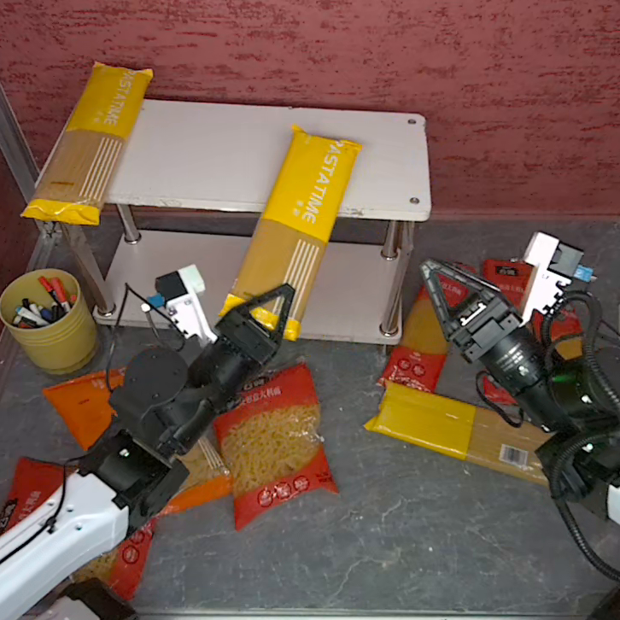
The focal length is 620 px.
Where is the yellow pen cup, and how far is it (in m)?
(46, 311), 0.980 m
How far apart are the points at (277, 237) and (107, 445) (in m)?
0.28
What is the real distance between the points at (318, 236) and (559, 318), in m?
0.28
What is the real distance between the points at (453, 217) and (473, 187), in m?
0.08
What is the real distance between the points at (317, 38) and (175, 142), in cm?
29.7
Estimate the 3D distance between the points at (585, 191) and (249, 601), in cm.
95.5
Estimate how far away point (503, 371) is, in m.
0.59
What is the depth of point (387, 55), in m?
0.99
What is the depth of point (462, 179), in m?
1.19
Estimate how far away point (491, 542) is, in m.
0.85
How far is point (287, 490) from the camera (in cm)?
82.6
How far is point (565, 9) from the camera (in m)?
0.93
